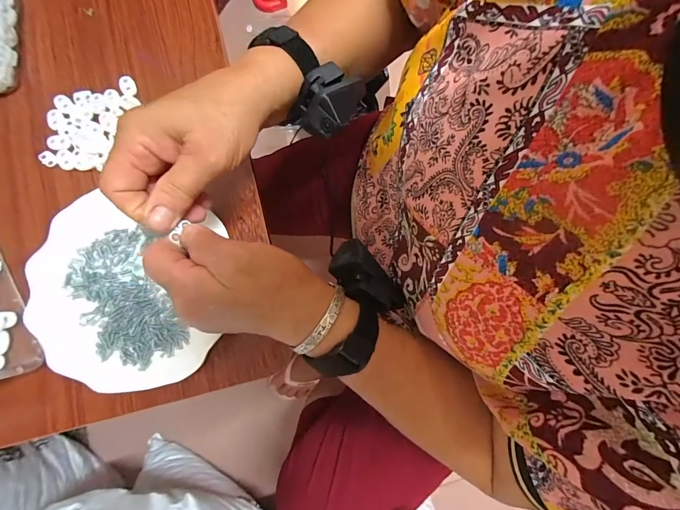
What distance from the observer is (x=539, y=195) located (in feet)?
0.56

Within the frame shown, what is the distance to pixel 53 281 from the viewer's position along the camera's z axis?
12.39 inches

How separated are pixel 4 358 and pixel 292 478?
322 millimetres

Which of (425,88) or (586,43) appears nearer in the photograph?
(586,43)

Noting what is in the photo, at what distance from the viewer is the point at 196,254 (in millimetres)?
213

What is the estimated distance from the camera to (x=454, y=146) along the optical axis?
201mm

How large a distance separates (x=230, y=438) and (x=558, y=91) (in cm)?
91.9

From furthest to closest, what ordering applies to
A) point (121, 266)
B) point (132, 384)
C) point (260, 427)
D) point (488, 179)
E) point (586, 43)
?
1. point (260, 427)
2. point (121, 266)
3. point (132, 384)
4. point (488, 179)
5. point (586, 43)

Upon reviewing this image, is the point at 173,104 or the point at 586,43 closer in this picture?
the point at 586,43

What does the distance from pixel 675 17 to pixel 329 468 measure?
46.5 centimetres

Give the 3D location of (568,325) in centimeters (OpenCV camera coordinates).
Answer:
(10.6, 3.3, 15.9)

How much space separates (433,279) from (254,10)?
1100 mm

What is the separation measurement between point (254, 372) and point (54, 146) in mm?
306

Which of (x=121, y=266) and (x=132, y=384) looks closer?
(x=132, y=384)

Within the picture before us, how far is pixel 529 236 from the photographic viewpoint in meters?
0.17

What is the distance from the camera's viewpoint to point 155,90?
368mm

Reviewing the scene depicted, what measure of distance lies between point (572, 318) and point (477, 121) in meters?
0.11

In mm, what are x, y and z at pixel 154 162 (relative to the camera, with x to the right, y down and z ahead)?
(-116, -58, 214)

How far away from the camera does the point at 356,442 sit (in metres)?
0.43

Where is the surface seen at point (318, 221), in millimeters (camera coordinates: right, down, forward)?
(-39, -61, 617)

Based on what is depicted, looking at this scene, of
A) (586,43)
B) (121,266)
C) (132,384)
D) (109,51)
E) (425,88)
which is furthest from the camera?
(109,51)

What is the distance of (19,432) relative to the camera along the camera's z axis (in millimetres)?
307

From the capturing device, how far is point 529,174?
173mm
